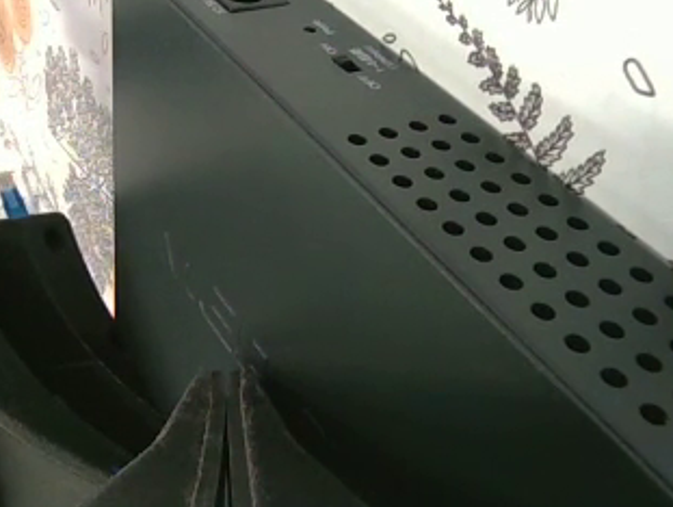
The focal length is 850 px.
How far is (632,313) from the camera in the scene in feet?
0.31

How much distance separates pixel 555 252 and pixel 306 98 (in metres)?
0.04

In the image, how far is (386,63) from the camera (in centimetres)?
13.0

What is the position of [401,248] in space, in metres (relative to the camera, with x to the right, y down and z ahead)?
(0.007, -0.001, 0.102)

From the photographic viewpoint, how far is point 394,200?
10.3 cm

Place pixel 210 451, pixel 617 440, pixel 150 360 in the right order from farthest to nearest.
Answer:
pixel 150 360
pixel 210 451
pixel 617 440

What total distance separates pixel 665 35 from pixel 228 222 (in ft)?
0.24

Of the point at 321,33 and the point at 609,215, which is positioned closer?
the point at 609,215

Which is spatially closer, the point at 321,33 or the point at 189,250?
the point at 321,33

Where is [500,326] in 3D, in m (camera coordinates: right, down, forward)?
(0.017, 0.008, 0.090)

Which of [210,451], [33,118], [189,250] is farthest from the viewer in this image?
[33,118]

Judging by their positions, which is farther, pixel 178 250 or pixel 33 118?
pixel 33 118

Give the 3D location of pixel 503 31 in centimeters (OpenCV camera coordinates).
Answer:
(2.1, -2.9, 11.3)

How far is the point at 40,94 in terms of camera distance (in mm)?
317

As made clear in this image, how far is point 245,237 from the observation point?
0.447 feet

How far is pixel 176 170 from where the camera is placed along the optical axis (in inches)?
6.03

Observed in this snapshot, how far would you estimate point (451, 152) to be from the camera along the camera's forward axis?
0.11 m

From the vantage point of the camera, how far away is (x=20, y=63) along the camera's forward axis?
33.3 centimetres

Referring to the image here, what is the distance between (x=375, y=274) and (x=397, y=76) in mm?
35

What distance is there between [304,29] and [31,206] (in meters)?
0.28

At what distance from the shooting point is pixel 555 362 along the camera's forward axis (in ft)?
0.28

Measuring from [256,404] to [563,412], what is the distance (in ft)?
0.17
